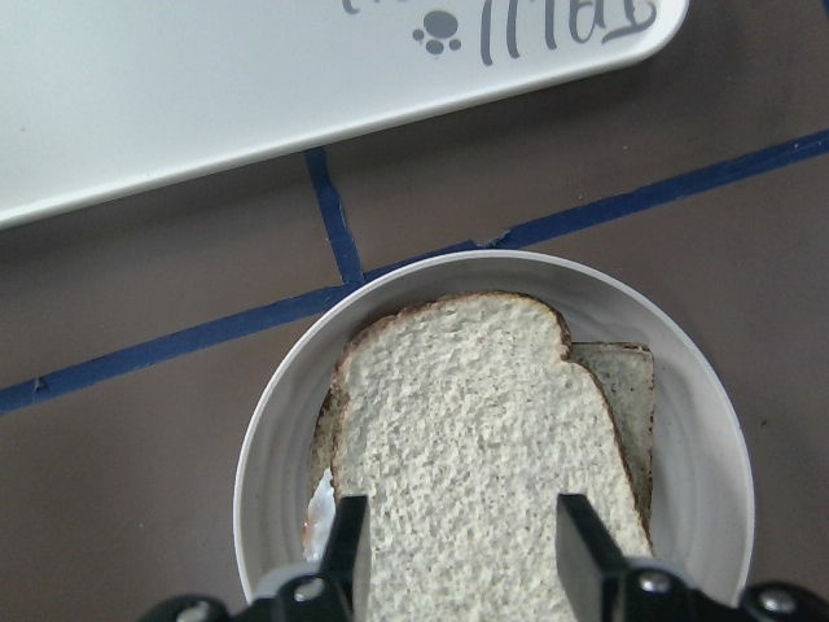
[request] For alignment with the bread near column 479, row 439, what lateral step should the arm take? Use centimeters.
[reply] 1.0 centimeters right
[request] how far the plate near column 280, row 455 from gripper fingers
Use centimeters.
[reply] 9.9 centimeters
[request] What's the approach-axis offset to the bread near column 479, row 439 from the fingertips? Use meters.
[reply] 0.054 meters
